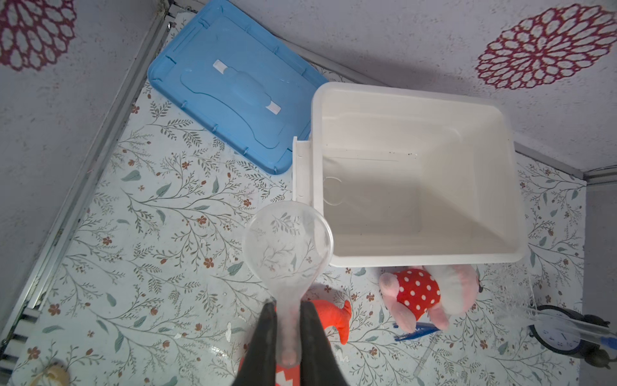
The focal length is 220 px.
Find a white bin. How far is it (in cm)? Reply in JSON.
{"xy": [406, 161], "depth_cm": 50.2}
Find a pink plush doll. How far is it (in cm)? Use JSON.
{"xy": [438, 290], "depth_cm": 40.0}
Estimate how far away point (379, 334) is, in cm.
43.9
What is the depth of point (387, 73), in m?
0.527
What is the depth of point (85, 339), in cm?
36.2
